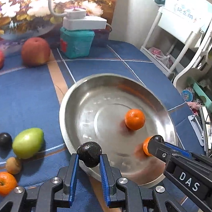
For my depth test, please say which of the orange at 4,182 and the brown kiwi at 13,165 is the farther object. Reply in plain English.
The brown kiwi is more distant.
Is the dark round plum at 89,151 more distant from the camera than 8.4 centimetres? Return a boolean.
true
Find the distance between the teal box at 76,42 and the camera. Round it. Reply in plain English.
I'd say 29 centimetres.
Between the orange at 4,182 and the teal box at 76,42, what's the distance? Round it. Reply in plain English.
It's about 33 centimetres.
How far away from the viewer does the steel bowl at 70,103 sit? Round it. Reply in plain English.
The depth is 20 centimetres.
